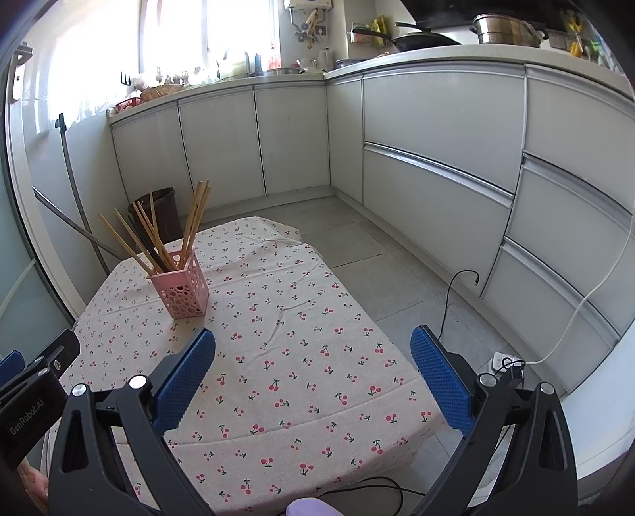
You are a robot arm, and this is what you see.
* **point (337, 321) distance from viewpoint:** 37.4 centimeters
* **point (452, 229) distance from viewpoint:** 66.4 centimeters
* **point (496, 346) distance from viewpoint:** 55.0 centimeters
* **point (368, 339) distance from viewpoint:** 33.9 centimeters
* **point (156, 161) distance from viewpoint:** 102.0 centimeters
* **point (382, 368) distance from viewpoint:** 29.6 centimeters
